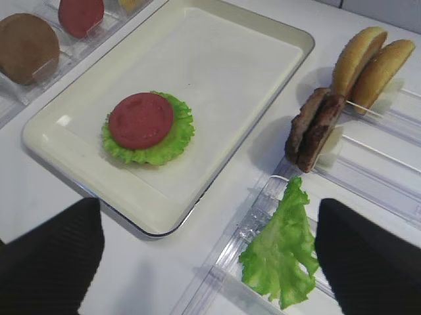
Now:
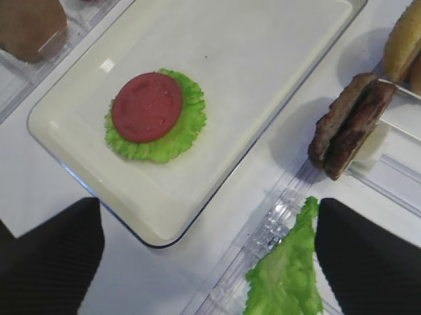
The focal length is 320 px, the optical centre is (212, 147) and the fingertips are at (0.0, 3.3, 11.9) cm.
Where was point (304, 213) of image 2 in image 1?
[290, 183]
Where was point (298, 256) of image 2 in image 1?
[291, 214]
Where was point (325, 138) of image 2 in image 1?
[299, 132]
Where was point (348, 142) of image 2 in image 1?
[317, 133]
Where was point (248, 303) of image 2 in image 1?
[246, 275]
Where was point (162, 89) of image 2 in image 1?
[155, 106]
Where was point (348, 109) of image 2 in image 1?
[314, 110]
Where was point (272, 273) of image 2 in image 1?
[266, 242]
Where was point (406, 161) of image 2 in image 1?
[357, 161]
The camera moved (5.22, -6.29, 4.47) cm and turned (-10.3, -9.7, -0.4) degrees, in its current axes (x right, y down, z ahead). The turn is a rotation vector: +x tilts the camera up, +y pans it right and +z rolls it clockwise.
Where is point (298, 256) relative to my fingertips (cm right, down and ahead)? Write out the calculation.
Same point in image 1: (291, 214)
Lens distortion: small
Corrected for the turn = (291, 214) rotated by (10.3, 9.7, 0.4) degrees = (349, 158)
Parallax in y = 158 - 256 = -98 px
Pixels from centre = 158 - 147 = 11 px
Depth = (focal length · move down - pixels from centre · move ahead) / parallax = (320 · (-6.29) - 11 · 4.47) / (-98) = (-2012.8 - 49.17) / (-98) = -2061.97 / (-98) = 21.0 cm
Right of the camera = (x - centre x) · depth / focal length = (298 - 212) · 21.0 / 320 = 5.6 cm
Down from the camera = (y - centre y) · depth / focal length = (256 - 147) · 21.0 / 320 = 7.2 cm
From the fingertips = (right, down, depth) - fingertips = (5.6, 7.2, 21.0) - (0.0, 3.3, 11.9) = (5.6, 3.9, 9.1) cm
Between the fingers? no
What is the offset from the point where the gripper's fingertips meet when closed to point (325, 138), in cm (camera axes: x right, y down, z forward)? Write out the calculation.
Same point in image 1: (299, 132)
Lens distortion: small
Corrected for the turn = (299, 132) rotated by (10.3, 9.7, 0.4) degrees = (364, 71)
Parallax in y = 71 - 138 = -67 px
Pixels from centre = 71 - 147 = -76 px
Depth = (focal length · move down - pixels from centre · move ahead) / parallax = (320 · (-6.29) - (-76) · 4.47) / (-67) = (-2012.8 - (-339.72)) / (-67) = -1673.08 / (-67) = 25.0 cm
Right of the camera = (x - centre x) · depth / focal length = (325 - 212) · 25.0 / 320 = 8.8 cm
Down from the camera = (y - centre y) · depth / focal length = (138 - 147) · 25.0 / 320 = -0.7 cm
From the fingertips = (right, down, depth) - fingertips = (8.8, -0.7, 25.0) - (0.0, 3.3, 11.9) = (8.8, -4.0, 13.1) cm
Between the fingers? no
